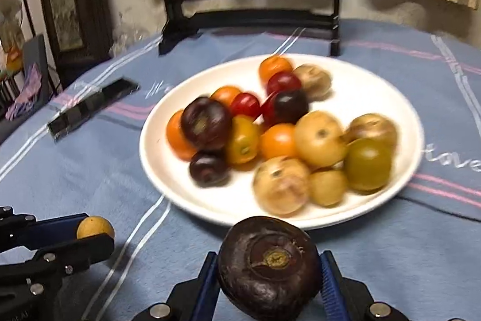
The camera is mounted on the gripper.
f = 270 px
The dark purple fruit near (207, 167), compared to the small yellow fruit near (94, 225), appears on the right side in the image.
In distance from the camera, the small yellow fruit near (94, 225) compared with the plate near (359, 93) is closer.
The dark purple fruit near (207, 167) sits, compared with the plate near (359, 93), to the left in the photo.
The vertical direction in the picture that takes the dark purple fruit near (207, 167) to the plate near (359, 93) is up.
Sliding the small yellow fruit near (94, 225) over to the plate near (359, 93) would move it in the image in this vertical direction: up.
